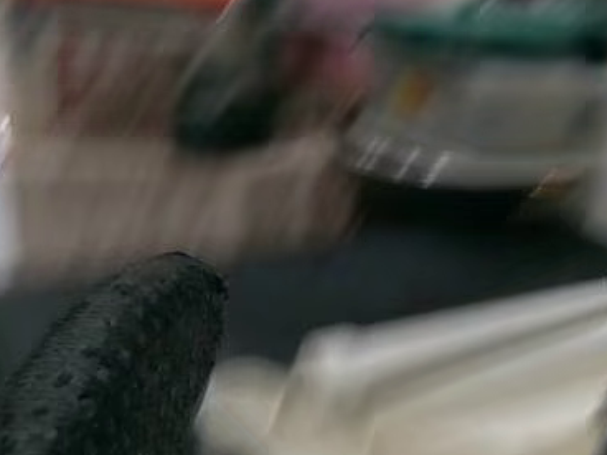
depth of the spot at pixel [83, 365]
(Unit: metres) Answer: Roughly 0.070m from the viewpoint.
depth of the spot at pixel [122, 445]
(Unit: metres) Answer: Roughly 0.070m from the viewpoint.
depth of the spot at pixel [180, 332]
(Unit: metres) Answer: Roughly 0.087m from the viewpoint.
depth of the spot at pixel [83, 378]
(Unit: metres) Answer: Roughly 0.068m from the viewpoint.
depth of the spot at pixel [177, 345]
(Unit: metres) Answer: Roughly 0.086m from the viewpoint.
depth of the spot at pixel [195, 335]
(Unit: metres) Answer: Roughly 0.093m from the viewpoint.
